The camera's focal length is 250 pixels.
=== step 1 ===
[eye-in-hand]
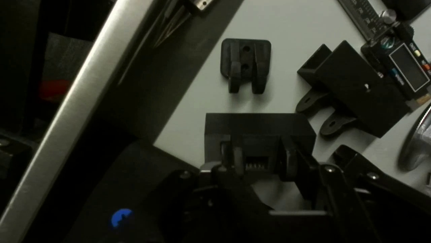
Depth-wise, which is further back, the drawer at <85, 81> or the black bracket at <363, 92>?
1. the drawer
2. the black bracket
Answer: 2
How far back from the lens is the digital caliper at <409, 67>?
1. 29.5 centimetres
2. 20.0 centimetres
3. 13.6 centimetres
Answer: 2
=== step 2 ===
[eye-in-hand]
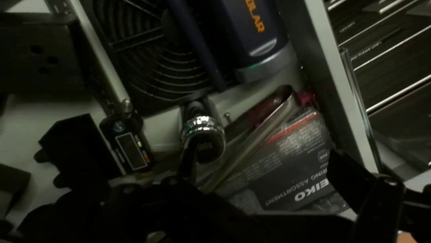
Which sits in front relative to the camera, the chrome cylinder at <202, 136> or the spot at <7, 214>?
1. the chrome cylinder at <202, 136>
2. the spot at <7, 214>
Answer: 1
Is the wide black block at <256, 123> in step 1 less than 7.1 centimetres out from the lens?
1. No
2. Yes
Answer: 1
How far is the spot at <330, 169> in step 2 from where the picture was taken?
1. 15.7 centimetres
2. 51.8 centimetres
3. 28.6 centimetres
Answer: 1
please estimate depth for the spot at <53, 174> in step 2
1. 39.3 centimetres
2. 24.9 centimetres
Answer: 2
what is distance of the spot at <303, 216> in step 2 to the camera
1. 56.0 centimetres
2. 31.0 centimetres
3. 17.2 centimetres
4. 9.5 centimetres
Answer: 4
